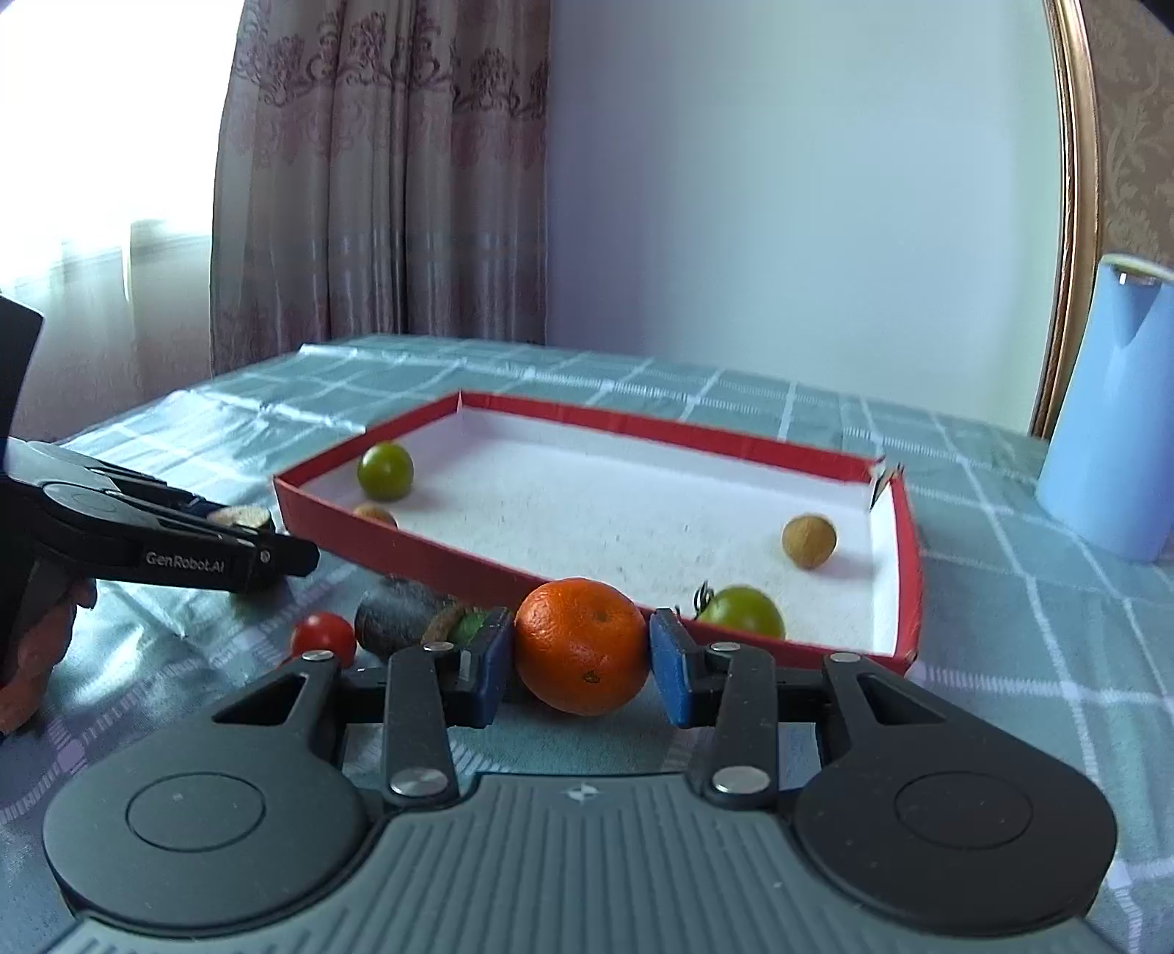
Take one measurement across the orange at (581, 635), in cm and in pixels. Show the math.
Real span ≈ 3.5 cm
Edges: (581, 578), (581, 715)
Span in the image = 715 − 578 = 137 px
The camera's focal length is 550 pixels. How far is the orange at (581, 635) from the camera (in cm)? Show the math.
Depth = focal length × real span / span in the image = 550 × 3.5 / 137 = 14.1 cm
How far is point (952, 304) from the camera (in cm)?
83.8
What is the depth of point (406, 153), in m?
1.004
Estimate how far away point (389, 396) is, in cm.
53.1
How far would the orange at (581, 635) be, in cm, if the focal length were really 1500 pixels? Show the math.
Depth = focal length × real span / span in the image = 1500 × 3.5 / 137 = 38.3 cm
